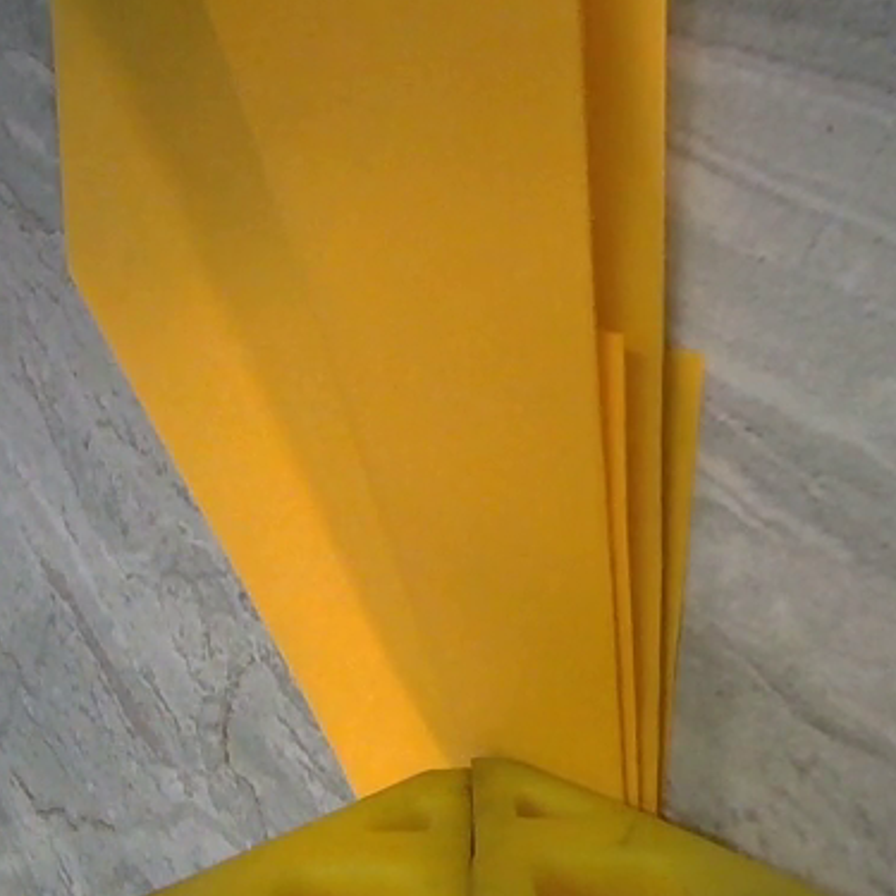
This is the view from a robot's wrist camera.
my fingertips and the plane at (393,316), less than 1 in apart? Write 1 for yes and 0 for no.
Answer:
0
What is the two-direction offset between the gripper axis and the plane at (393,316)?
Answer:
0.3 in to the left, 1.8 in up
